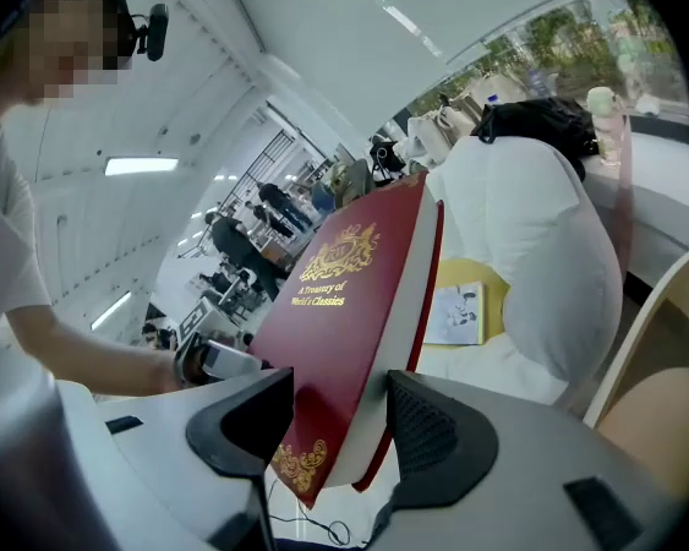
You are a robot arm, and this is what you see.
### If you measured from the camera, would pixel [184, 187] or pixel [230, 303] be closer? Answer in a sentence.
Pixel [184, 187] is closest.

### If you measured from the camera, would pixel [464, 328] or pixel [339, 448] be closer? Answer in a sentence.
Pixel [339, 448] is closest.

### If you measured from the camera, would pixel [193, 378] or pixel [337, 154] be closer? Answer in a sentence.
Pixel [193, 378] is closest.

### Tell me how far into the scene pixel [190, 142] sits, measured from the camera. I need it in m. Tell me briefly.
Close to 1.70 meters.

